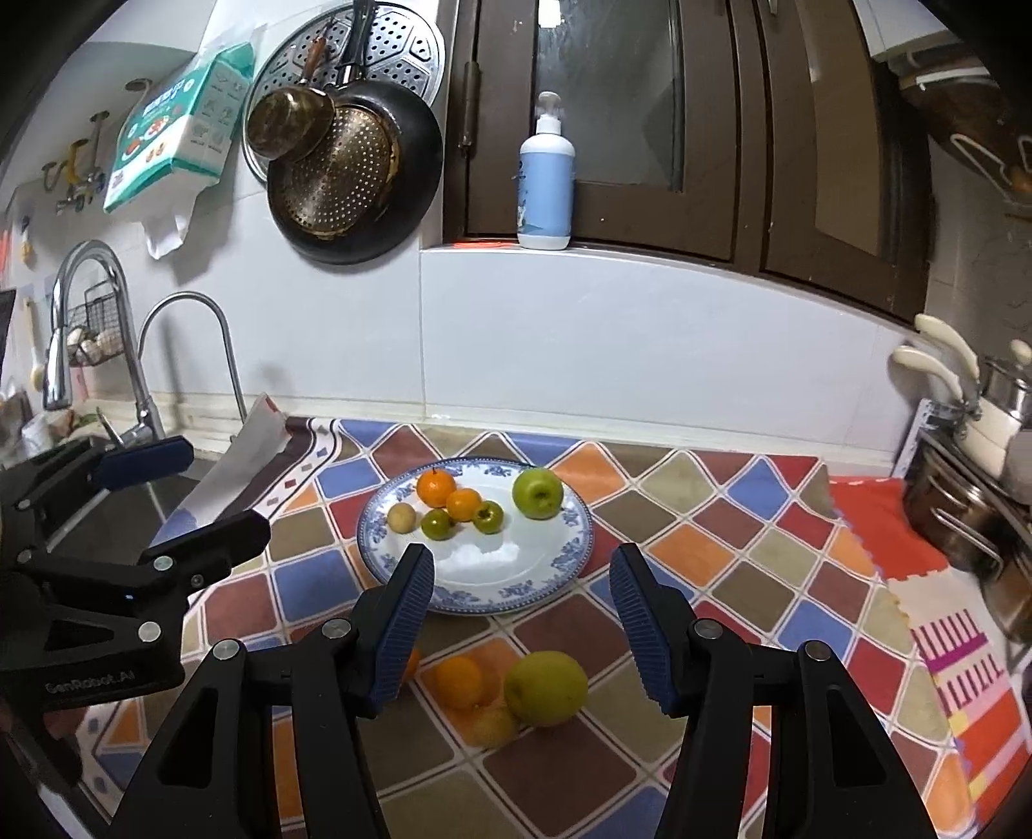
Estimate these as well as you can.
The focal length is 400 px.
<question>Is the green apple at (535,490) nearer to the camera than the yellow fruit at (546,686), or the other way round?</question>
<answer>yellow fruit</answer>
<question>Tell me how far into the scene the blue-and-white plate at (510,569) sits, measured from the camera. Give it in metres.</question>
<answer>0.324</answer>
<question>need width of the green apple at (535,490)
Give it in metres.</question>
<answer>0.048</answer>
